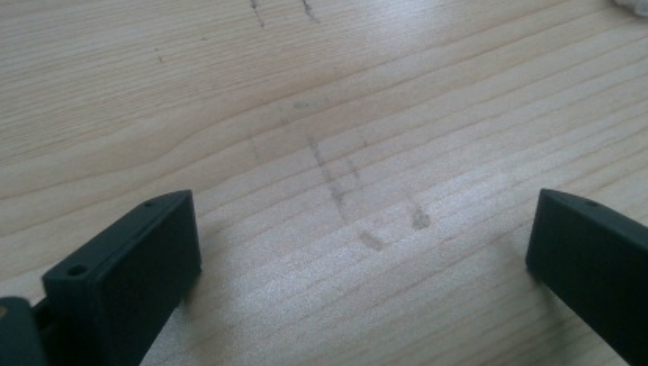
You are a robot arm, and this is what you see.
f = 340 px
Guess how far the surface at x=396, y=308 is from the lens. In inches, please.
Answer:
3.8
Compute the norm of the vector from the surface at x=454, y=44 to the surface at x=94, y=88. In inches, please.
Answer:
5.6
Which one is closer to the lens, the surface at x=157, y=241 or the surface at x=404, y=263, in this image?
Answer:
surface at x=157, y=241
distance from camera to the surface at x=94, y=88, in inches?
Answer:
5.1
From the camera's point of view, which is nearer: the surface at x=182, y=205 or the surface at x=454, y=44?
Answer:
surface at x=182, y=205
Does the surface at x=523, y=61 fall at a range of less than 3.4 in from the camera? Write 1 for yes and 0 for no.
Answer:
0
